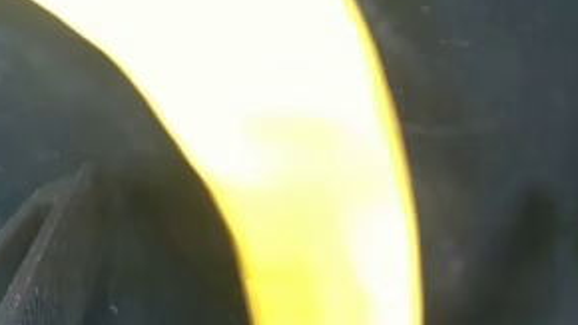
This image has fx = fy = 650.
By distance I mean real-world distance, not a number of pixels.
> What distance separates the spot at (94, 216) from the spot at (551, 222)?
3.9 inches
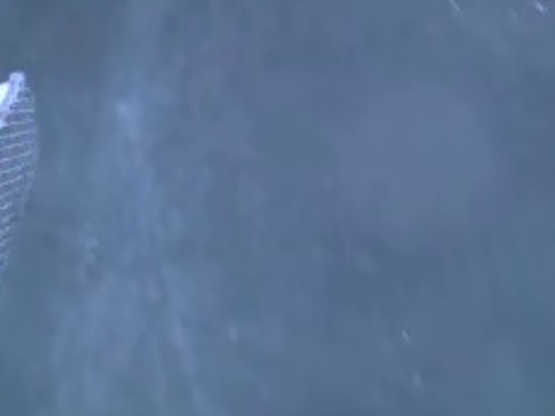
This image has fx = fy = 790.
> What distance separates the spot at (176, 268) from the spot at (371, 10)?
6.0 inches
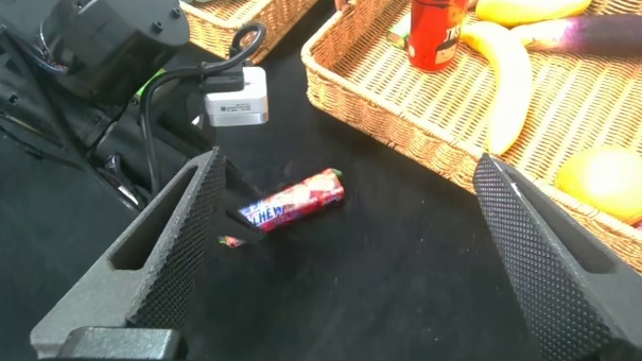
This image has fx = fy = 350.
> What distance separates the spot at (586, 239) from the spot at (367, 237)?
10.5 inches
